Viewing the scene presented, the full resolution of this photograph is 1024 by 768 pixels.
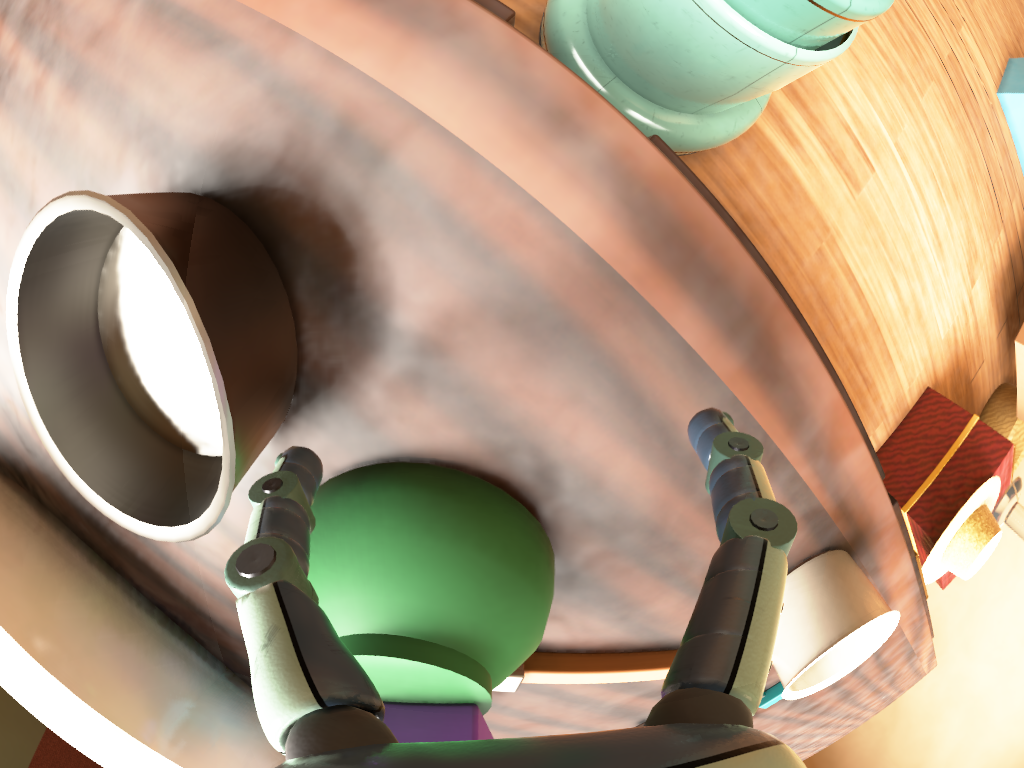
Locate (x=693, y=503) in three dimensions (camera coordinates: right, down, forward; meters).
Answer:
(0.076, 0.050, 0.161)

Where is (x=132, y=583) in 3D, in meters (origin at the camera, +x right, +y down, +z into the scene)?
(-0.264, 0.139, 0.186)

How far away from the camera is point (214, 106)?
0.092 metres

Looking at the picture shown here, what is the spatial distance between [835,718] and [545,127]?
934 mm

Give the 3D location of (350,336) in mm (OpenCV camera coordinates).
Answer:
(-51, -15, 127)

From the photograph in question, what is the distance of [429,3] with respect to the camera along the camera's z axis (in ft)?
0.282

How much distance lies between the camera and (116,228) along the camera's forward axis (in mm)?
96

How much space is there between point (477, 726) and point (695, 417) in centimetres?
11.4

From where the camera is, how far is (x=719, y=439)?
76mm

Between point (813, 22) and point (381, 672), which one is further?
point (813, 22)

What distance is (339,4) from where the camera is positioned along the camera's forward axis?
0.083m

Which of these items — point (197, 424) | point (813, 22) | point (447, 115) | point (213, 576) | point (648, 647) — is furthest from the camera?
point (813, 22)

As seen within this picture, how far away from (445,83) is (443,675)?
170 mm

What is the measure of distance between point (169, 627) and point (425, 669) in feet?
0.805

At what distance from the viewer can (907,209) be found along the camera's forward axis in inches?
31.69

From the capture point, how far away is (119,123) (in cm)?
8.7

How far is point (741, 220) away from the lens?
0.842m

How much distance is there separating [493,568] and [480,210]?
0.352 feet

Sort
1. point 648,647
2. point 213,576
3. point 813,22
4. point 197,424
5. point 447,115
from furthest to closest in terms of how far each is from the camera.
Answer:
1. point 813,22
2. point 648,647
3. point 213,576
4. point 197,424
5. point 447,115

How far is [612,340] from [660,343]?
17 mm

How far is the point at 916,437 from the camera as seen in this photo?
102.1cm

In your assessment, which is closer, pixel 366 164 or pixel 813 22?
pixel 366 164

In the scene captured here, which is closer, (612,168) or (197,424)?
(612,168)
